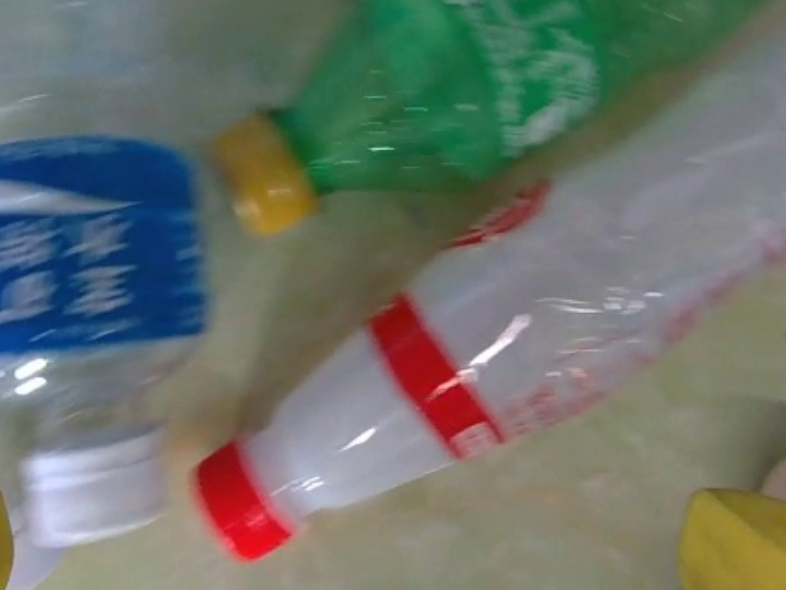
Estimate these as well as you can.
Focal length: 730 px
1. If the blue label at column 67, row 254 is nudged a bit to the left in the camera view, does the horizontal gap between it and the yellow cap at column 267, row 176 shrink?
no
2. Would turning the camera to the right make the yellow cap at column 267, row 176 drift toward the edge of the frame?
yes
